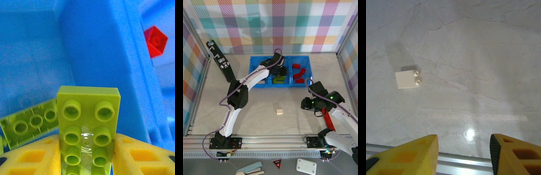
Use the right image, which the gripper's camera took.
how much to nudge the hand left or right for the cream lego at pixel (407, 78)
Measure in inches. left: 4.0 inches
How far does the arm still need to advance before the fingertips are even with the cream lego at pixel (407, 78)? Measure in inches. 6.8 inches
